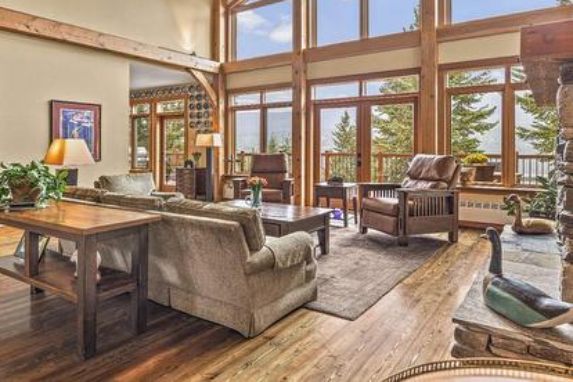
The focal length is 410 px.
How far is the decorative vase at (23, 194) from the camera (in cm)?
281.8
